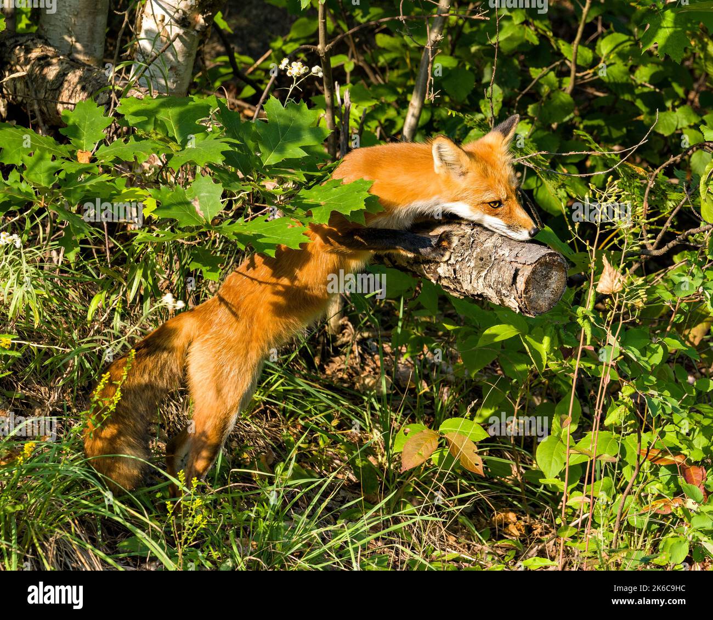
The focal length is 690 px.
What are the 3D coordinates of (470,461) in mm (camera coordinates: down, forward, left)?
(1058, 4836, -798)

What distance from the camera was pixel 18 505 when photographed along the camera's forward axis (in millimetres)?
3844

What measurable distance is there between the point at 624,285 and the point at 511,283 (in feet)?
2.34

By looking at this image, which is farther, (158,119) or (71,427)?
(71,427)

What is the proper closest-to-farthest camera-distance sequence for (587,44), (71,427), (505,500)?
1. (71,427)
2. (505,500)
3. (587,44)

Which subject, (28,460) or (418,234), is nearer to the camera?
(28,460)

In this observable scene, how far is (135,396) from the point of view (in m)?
4.93

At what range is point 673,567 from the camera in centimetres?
465

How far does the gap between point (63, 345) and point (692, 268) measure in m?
4.76

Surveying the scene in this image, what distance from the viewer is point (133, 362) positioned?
4930 millimetres

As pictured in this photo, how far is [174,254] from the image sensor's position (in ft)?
20.0

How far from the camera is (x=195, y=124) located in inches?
167

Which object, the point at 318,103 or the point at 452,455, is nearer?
the point at 452,455

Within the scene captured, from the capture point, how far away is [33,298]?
5.28 metres

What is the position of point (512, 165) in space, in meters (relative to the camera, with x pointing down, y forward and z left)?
(-1.22, 5.86, -1.32)

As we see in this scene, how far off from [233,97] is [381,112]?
1661 millimetres

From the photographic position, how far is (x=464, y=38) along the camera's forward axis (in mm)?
7461

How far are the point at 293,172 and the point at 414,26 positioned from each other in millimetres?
3485

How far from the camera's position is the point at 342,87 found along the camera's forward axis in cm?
689

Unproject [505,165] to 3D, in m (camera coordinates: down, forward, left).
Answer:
(-1.18, 5.67, -1.22)

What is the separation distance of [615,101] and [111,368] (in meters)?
6.47

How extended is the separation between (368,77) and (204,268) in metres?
4.92

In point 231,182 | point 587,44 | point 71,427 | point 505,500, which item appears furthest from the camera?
point 587,44
